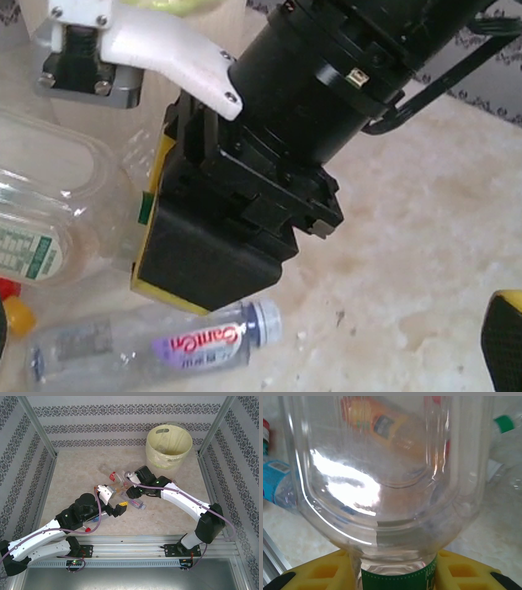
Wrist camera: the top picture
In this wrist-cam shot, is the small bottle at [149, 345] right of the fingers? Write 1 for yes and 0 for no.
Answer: 0
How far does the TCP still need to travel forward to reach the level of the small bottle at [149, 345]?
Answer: approx. 19.3 centimetres
